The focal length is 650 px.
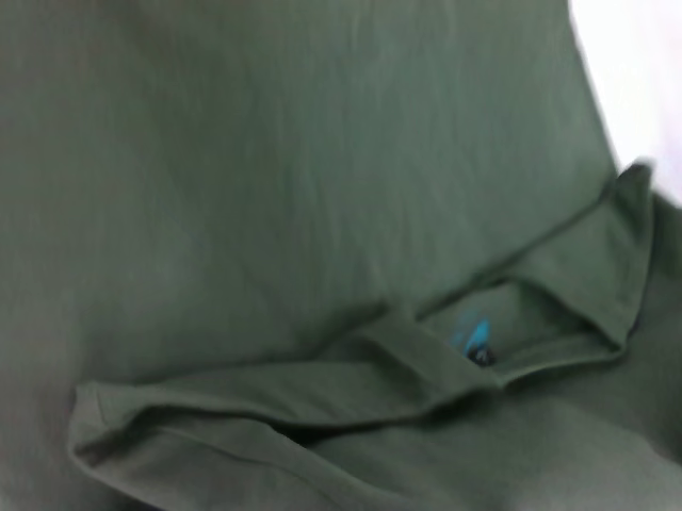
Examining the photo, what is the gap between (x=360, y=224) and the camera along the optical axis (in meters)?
0.385

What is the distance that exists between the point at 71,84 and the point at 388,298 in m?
0.204

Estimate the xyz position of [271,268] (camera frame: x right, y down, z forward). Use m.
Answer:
(-0.033, 0.005, 0.344)

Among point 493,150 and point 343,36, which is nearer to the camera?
point 343,36

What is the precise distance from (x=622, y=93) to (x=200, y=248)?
17.76 inches

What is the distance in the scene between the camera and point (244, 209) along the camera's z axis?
0.342 metres

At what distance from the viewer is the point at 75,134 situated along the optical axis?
0.297 meters

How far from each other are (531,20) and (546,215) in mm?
162

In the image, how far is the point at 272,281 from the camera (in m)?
0.343

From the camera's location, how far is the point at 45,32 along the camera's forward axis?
0.976ft

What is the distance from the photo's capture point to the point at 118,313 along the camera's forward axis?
294 mm

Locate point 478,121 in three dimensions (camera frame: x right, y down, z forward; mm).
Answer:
(104, -99, 467)

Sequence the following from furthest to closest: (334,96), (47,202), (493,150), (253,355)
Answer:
(493,150) → (334,96) → (253,355) → (47,202)

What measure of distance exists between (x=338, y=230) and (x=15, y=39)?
0.607 feet

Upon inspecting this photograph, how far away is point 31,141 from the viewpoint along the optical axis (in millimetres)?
285

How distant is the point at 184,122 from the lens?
331 millimetres

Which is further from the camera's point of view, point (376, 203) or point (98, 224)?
point (376, 203)

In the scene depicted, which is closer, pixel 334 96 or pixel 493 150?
pixel 334 96

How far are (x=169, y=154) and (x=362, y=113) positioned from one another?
0.438 feet

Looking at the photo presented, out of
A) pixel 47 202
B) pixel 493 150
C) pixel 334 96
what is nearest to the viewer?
pixel 47 202

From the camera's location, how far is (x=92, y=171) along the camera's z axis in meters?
0.298

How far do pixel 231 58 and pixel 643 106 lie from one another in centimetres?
43.2

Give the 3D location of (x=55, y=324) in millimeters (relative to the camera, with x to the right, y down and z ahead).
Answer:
(-118, 28, 277)
